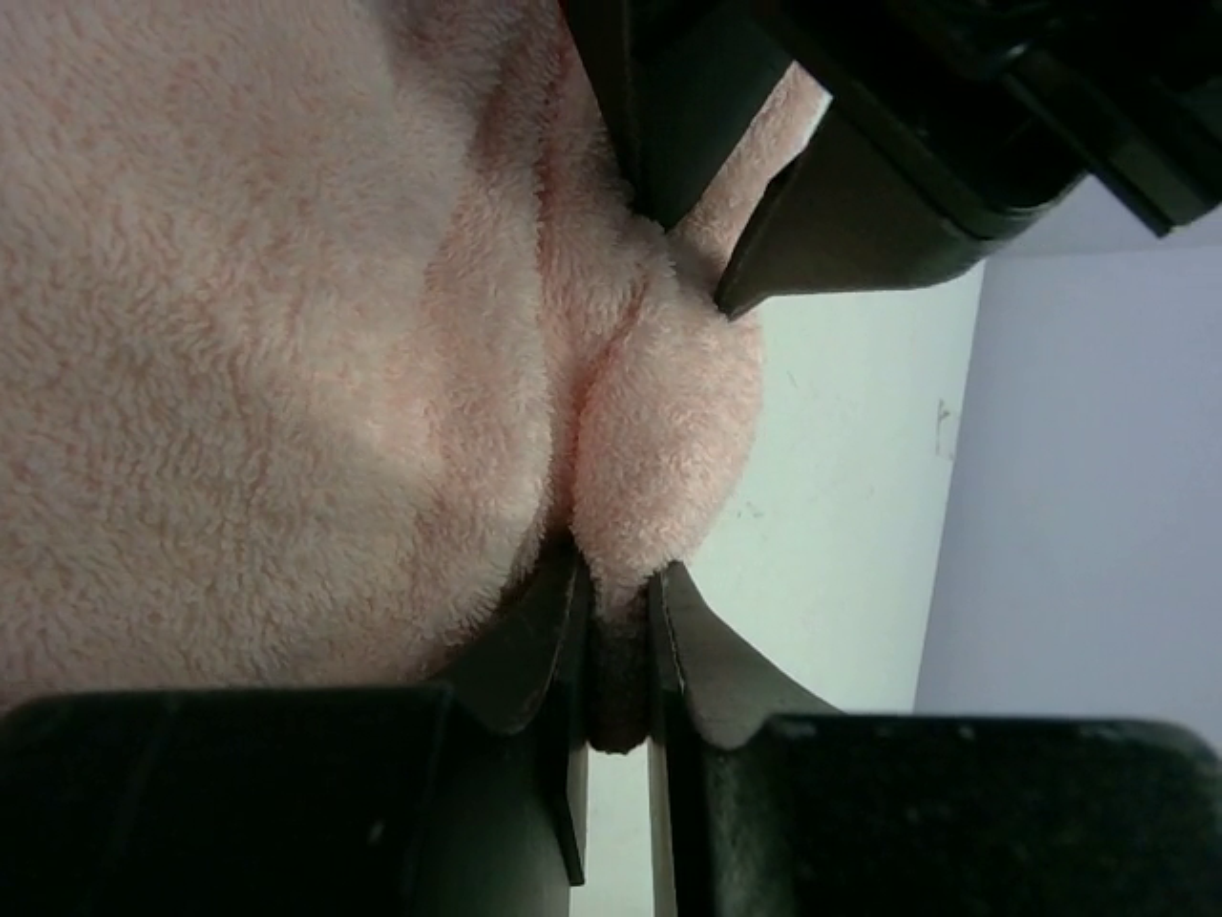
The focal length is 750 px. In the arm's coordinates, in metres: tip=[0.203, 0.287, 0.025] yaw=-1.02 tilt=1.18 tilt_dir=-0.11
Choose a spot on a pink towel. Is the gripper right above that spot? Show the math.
Pink towel: pixel (350, 333)
Going straight down, the gripper lands at: (615, 560)
Offset right in the image ≈ -0.063 m
Offset up in the image ≈ 0.037 m
Image right, in the arm's axes = (cos(yaw), sin(yaw)) = (cos(-1.02), sin(-1.02)) = (0.523, -0.852)
Image up, in the arm's axes = (-sin(yaw), cos(yaw)) = (0.852, 0.523)
Move = offset right × image right + offset up × image up = -0.063 × (0.523, -0.852) + 0.037 × (0.852, 0.523) = (-0.001, 0.073) m
Target = tip + move = (0.203, 0.287) + (-0.001, 0.073) = (0.202, 0.360) m
Length of the move = √((-0.001)² + 0.073²) = 0.073 m
Lined up (within 0.02 m)? 0.073 ≥ 0.02, so no
